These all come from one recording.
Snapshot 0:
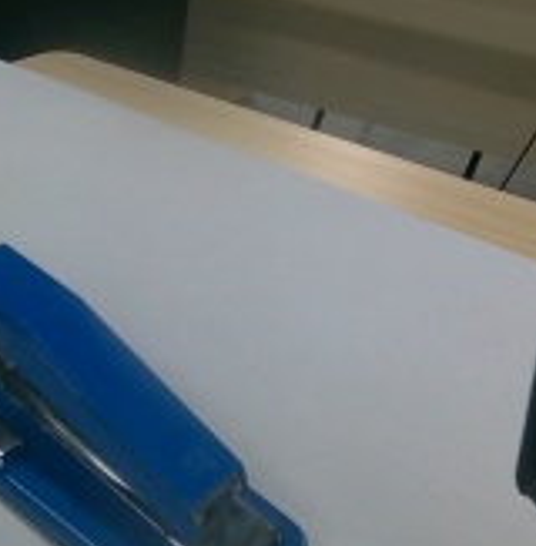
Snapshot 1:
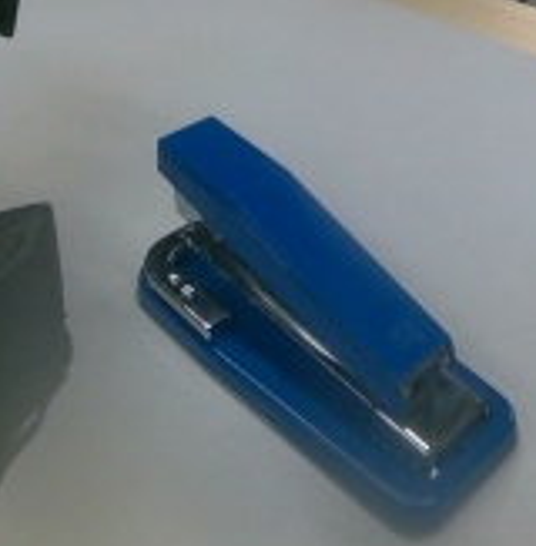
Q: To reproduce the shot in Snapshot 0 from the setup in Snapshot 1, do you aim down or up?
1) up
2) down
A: 1
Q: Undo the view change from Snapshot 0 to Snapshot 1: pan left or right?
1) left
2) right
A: 2
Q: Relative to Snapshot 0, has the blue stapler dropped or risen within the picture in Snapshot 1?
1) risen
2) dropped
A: 1
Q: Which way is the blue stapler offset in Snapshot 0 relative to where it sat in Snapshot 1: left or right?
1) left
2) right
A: 1
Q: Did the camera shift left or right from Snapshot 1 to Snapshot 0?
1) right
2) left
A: 1
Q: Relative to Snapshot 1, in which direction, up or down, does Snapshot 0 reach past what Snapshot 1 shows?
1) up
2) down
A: 1
